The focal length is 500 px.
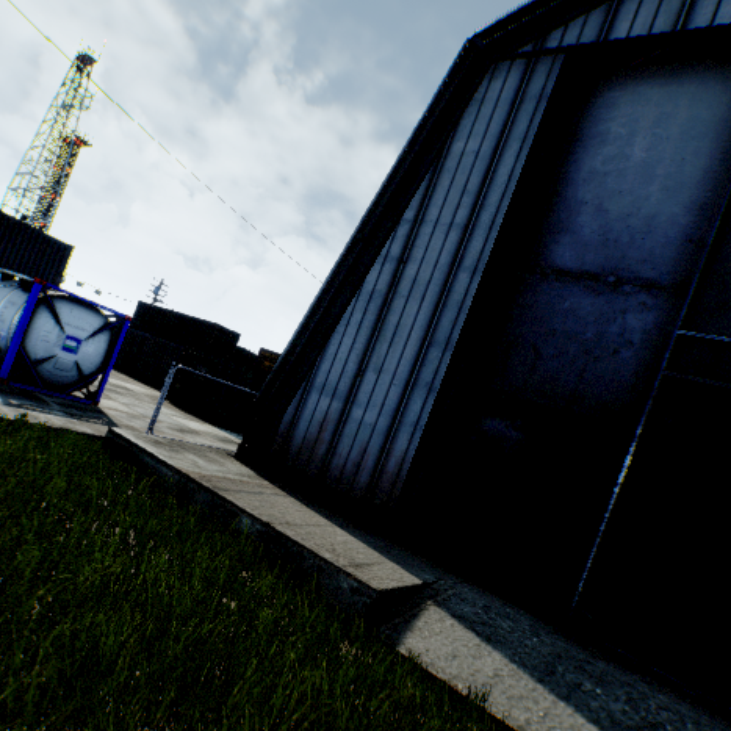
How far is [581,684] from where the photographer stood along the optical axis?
6238 millimetres

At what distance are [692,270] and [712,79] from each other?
12.2 ft

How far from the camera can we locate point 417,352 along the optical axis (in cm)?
1090

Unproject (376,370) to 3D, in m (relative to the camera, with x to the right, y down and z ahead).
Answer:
(0.20, 0.14, 11.26)

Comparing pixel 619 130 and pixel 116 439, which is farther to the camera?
pixel 619 130

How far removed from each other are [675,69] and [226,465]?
11.8 metres

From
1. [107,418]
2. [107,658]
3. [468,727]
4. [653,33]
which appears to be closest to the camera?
[107,658]

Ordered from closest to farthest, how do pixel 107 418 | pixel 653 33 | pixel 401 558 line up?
pixel 401 558 < pixel 653 33 < pixel 107 418

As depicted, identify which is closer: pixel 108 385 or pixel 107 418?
pixel 107 418

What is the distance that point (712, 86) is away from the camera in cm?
1017

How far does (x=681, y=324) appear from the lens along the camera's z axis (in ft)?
28.2

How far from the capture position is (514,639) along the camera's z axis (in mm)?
6866

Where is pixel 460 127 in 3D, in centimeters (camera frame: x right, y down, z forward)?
(208, -532, 1205)

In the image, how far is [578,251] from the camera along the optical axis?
10433mm

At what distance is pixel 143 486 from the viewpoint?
812 cm

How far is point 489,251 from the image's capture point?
10.8 metres

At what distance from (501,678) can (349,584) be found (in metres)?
2.10

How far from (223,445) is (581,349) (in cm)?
1202

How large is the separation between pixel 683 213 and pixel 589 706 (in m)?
8.27

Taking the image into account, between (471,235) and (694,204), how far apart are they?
3.82 metres

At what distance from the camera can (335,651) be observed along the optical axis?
4.93m

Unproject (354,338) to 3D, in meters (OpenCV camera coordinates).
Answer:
(-0.30, -0.59, 11.80)

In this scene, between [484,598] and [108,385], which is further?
[108,385]
